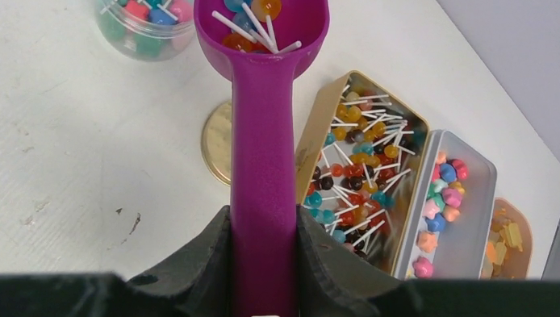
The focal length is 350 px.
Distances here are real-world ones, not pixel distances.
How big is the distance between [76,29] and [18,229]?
161 mm

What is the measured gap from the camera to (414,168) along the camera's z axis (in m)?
0.369

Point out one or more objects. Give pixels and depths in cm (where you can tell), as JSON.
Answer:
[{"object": "purple scoop", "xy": [264, 135], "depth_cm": 12.1}, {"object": "clear jar", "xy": [139, 14]}]

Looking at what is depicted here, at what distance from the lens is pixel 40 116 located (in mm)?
255

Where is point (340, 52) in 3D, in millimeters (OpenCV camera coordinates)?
(68, -119, 400)

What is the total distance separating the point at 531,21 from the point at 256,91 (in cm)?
47.9

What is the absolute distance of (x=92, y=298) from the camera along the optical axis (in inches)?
1.25

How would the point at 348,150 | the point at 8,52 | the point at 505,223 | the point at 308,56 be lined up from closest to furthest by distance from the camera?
the point at 308,56, the point at 8,52, the point at 348,150, the point at 505,223

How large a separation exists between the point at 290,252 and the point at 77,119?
23.3 cm

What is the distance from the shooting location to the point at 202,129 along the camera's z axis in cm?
31.1

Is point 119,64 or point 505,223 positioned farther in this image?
point 505,223

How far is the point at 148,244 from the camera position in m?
0.275

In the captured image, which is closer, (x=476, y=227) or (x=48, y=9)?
(x=48, y=9)

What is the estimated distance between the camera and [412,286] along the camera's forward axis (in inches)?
1.36

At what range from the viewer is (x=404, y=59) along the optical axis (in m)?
0.446

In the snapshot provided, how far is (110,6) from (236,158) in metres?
0.218

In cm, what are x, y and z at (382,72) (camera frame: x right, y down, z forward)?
(12.3, -10.3, 42.5)

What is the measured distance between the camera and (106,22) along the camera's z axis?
0.898ft
